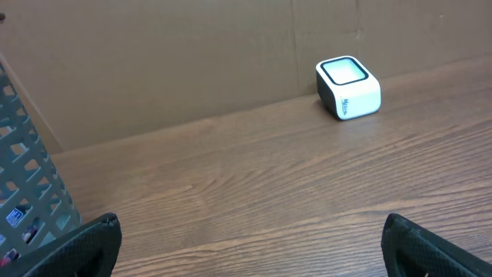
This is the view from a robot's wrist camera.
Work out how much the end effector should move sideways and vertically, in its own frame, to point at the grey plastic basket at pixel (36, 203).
It's 8.1 inches to the left and 3.5 inches down.
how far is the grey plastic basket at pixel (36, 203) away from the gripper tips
Close to 9.9 inches.
